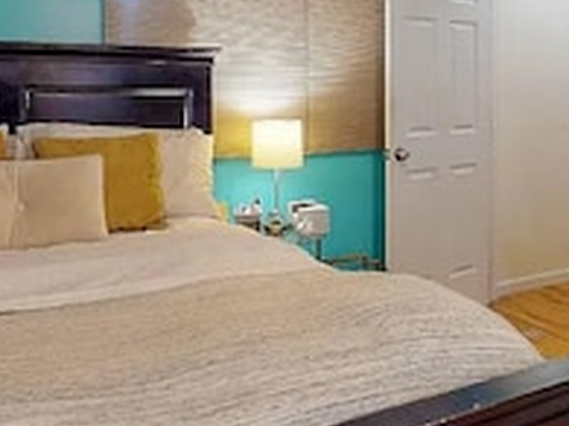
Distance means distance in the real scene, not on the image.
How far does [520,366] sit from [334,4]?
2.68 m

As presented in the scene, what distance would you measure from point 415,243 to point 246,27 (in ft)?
4.79

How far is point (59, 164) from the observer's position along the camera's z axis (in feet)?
7.96

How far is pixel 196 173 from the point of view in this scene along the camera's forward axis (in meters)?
2.86

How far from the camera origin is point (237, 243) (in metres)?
2.24

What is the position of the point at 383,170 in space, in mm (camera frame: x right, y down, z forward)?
(582, -254, 3918)

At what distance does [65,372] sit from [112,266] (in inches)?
27.6

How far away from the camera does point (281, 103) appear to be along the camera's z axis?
3621mm

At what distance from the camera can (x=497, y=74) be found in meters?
4.15

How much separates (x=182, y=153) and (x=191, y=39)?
0.77 metres

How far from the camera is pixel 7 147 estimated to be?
2.67 meters

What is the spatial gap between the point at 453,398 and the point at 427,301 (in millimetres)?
386

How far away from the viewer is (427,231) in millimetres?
3875

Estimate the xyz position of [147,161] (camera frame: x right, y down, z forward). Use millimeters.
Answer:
(-466, -203, 2628)

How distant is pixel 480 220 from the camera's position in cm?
408

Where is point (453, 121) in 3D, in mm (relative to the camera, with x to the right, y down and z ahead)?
(978, -530, 3864)

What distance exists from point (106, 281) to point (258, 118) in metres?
1.85

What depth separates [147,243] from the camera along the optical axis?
2268 mm
